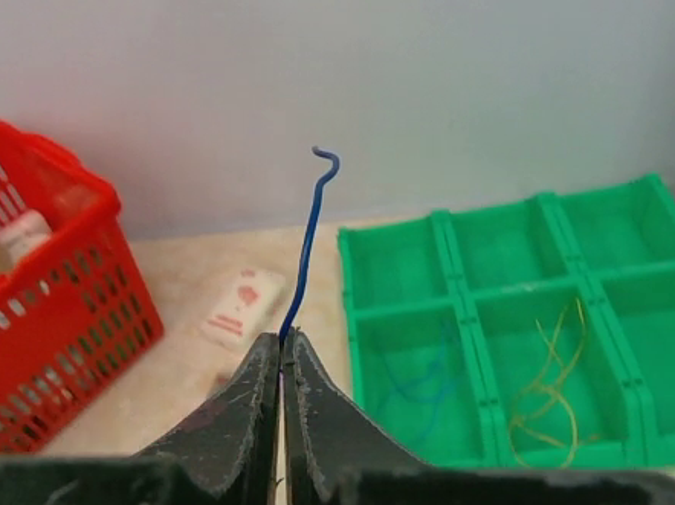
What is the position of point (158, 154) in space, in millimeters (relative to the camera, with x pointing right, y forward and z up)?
(-249, 815, 135)

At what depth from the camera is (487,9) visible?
2.123 feet

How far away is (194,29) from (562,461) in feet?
1.933

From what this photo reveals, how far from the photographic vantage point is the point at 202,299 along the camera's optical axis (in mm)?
803

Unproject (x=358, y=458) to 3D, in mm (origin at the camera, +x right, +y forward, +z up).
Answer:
(3, 75, -26)

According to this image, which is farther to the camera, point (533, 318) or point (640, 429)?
point (533, 318)

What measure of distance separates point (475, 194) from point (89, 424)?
22.84 inches

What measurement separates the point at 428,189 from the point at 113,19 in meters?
0.452

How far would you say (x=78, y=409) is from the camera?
2.300 feet

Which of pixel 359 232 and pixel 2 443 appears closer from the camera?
pixel 2 443

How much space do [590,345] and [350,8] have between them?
0.429 m

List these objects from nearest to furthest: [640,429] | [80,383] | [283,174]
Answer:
[640,429] → [80,383] → [283,174]

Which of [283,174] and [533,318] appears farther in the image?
[283,174]

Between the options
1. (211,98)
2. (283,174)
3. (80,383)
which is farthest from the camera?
(283,174)

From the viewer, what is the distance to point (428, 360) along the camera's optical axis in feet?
2.182

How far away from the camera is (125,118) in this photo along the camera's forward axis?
775 mm

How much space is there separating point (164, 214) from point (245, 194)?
0.138 meters

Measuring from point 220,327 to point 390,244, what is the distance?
0.785ft

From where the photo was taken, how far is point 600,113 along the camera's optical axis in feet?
2.394

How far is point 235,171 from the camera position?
82.8 cm

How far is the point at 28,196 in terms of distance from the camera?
0.815 m

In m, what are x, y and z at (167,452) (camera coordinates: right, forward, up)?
(-0.022, 0.076, -0.026)

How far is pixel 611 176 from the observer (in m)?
0.795
